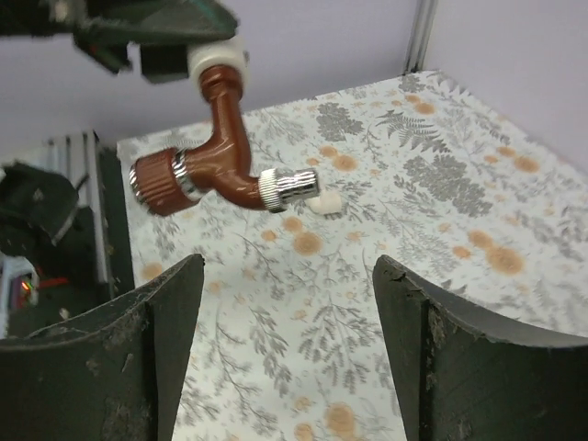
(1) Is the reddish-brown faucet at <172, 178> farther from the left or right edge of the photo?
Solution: right
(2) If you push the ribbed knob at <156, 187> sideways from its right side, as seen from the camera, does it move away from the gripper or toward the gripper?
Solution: away from the gripper
